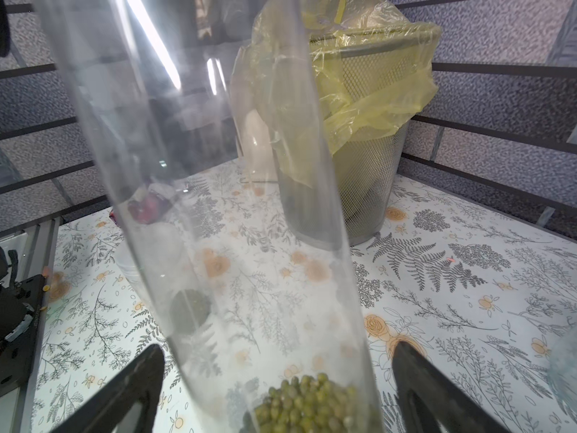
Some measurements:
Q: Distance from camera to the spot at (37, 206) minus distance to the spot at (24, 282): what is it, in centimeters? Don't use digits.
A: Thirteen centimetres
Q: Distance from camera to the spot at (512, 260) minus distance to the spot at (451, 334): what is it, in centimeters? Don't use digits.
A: Eight centimetres
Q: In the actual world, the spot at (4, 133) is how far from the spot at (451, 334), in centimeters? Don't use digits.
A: Eighty-one centimetres
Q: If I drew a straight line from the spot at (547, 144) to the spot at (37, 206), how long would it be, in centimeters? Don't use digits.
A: One hundred centimetres
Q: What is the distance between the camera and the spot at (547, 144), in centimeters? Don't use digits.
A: Forty-one centimetres
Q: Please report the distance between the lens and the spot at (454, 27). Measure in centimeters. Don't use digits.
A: Forty-five centimetres
